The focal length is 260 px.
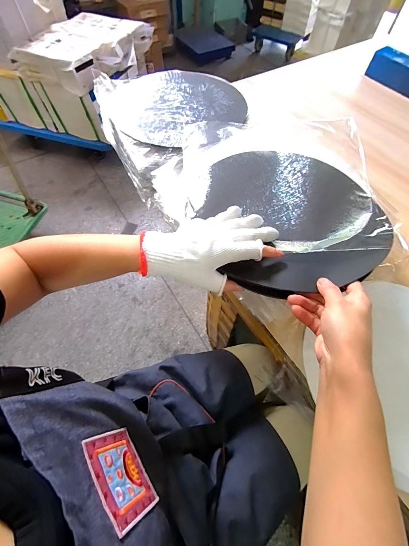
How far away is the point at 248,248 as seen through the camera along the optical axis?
1.079 feet

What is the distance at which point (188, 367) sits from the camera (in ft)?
1.835

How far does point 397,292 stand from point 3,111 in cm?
230.4

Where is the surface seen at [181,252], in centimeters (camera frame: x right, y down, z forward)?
(-2.8, -2.5, 32.4)

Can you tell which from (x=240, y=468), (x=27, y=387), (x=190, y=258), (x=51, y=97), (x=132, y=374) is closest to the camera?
(x=27, y=387)

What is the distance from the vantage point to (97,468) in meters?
0.243

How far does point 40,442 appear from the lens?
0.219m

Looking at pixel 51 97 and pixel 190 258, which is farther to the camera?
pixel 51 97

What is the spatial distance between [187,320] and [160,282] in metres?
0.252

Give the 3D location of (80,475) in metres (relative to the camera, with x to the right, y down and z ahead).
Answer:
(-0.107, 0.175, 0.228)

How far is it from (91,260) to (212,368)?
1.129 ft

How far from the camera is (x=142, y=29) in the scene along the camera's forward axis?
1.500 meters

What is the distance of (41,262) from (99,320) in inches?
39.63

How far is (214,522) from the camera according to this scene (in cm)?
40.5

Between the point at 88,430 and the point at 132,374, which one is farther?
the point at 132,374

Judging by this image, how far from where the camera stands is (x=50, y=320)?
1.270 meters

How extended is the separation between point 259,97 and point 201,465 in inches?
41.18

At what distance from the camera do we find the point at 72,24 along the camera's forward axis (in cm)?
146.3

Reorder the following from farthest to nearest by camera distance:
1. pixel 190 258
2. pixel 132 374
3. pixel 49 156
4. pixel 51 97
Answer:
pixel 49 156
pixel 51 97
pixel 132 374
pixel 190 258

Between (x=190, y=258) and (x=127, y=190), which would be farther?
(x=127, y=190)

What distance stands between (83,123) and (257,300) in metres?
1.655

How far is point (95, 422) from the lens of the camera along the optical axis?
27.5 centimetres

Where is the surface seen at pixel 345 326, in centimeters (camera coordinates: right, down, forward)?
(13.5, 5.1, 25.3)
